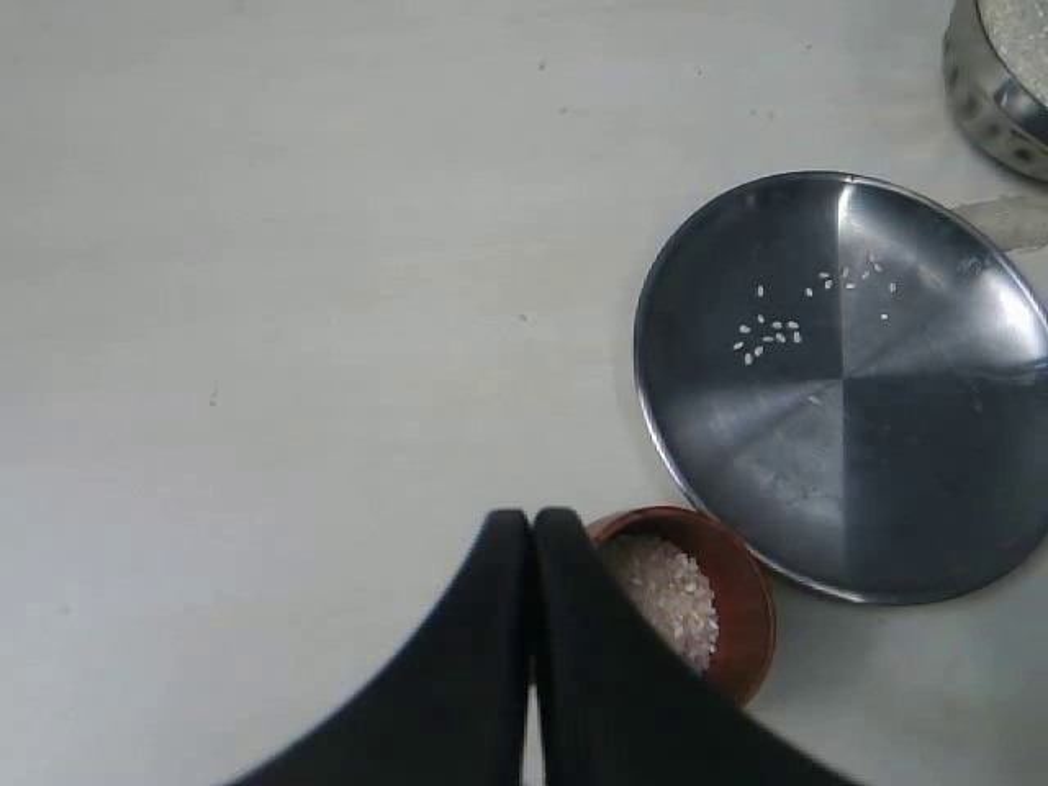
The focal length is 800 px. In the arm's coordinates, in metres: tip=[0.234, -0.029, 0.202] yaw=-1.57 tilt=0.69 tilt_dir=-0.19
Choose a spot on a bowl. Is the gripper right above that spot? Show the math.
Bowl: at (994, 110)
Going straight down, the gripper lands at: (440, 603)
Gap right in the image ≈ 0.253 m
Gap up in the image ≈ 0.225 m
Image right, in the arm's axes = (cos(yaw), sin(yaw)) = (cos(-1.57), sin(-1.57)) = (0.001, -1.000)
Image up, in the arm's axes = (-sin(yaw), cos(yaw)) = (1.000, 0.001)
Move = gap right * image right + gap up * image up = 0.253 * (0.001, -1.000) + 0.225 * (1.000, 0.001) = (0.225, -0.253) m
Target = tip + move = (0.234, -0.029) + (0.225, -0.253) = (0.459, -0.282) m
Distance to move = sqrt(0.225^2 + (-0.253)^2) = 0.339 m
Lined up (within 0.02 m)? 0.339 >= 0.02, so no
